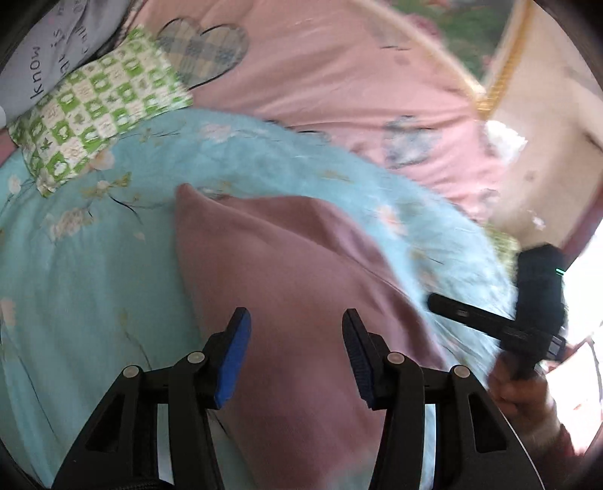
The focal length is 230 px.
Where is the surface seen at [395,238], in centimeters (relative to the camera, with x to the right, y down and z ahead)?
(19.5, -2.9, 43.4)

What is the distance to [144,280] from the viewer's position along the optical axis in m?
0.187

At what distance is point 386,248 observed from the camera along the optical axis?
397 mm

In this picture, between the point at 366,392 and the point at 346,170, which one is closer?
the point at 366,392

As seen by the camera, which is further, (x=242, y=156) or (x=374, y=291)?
(x=242, y=156)

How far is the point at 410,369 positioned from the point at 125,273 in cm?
23.7

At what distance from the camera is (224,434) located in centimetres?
12.9

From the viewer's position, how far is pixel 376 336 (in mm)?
92

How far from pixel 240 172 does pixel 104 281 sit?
0.257m

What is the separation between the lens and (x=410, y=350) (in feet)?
0.670

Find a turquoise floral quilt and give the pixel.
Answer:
[87,271]

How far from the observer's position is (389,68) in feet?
1.256

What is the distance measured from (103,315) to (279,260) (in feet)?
0.558

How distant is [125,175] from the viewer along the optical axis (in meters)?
0.257

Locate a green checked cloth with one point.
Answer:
(94,109)

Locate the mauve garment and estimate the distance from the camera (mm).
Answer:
[286, 264], 200 mm

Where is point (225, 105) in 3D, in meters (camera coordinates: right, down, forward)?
(-0.158, -0.327, 0.422)

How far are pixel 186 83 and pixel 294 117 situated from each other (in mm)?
264

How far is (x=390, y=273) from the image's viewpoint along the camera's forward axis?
25.5 centimetres

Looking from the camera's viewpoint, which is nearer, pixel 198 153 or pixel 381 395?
pixel 381 395
